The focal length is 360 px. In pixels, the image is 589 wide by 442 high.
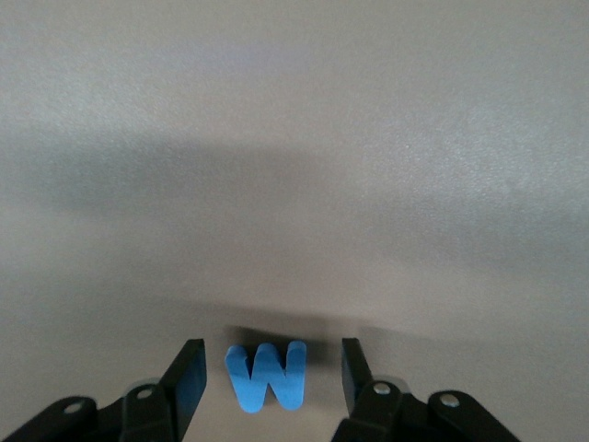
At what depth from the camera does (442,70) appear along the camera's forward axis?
0.491 feet

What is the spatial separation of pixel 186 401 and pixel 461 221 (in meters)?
0.13

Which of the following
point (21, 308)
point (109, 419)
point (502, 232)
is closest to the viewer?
point (109, 419)

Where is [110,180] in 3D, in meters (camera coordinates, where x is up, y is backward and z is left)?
(0.019, -0.165, 0.087)

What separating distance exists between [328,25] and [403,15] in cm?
3.2

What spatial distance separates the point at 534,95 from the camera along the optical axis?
14.9 centimetres

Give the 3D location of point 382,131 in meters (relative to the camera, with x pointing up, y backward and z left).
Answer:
(0.040, -0.155, -0.037)

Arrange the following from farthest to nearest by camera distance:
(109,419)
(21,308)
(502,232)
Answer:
(21,308) → (502,232) → (109,419)

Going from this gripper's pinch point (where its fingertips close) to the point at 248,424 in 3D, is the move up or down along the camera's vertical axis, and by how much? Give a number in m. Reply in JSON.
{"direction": "down", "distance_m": 0.043}

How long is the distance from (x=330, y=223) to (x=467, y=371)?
0.317 ft

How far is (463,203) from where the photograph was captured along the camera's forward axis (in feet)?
0.52

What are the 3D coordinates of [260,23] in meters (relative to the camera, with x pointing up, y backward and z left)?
(0.085, -0.151, 0.015)

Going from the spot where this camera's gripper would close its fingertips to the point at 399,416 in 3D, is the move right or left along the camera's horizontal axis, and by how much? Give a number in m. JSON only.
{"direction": "right", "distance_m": 0.041}

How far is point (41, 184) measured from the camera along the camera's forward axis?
0.17m

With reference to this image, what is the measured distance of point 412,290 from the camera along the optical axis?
0.16 meters

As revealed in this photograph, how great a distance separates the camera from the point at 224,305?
0.17 meters

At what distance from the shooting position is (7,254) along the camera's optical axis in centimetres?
17.4

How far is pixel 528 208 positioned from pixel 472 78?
62 millimetres

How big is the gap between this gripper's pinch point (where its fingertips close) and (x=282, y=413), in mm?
39

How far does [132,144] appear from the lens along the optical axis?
16.2cm

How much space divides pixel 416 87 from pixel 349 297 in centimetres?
9.8

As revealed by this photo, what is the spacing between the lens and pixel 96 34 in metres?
0.16

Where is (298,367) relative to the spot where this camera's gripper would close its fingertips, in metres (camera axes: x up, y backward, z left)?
(-0.007, 0.000, -0.012)

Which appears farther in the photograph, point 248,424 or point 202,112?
point 248,424

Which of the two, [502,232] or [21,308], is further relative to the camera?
[21,308]

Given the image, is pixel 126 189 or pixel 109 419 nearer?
pixel 109 419

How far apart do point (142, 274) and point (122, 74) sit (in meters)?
0.09
